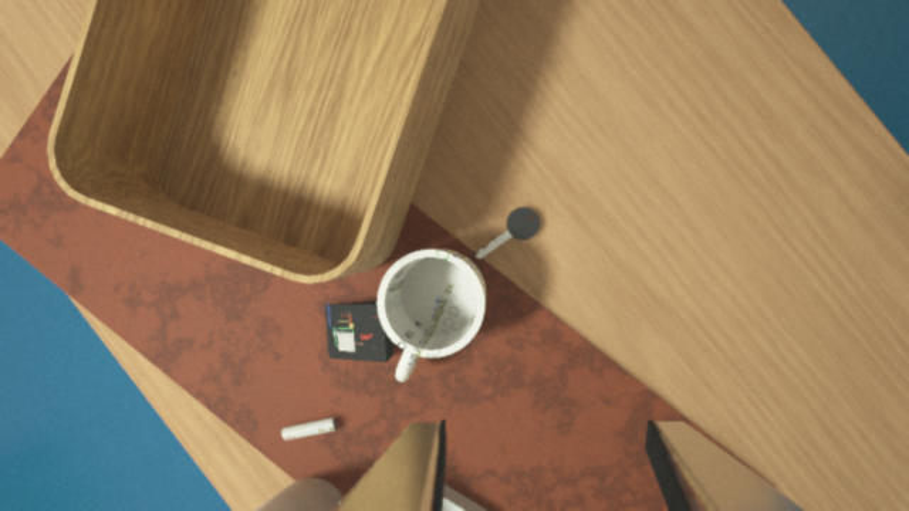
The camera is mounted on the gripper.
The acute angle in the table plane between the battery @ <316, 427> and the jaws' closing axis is 12 degrees.
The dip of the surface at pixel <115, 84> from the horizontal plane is 90 degrees.
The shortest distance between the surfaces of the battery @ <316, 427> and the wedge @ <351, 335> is 48 mm.
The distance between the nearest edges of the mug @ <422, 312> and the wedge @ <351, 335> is 4 mm.
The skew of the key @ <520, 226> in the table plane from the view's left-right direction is 44 degrees.
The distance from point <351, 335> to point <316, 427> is 82 mm.
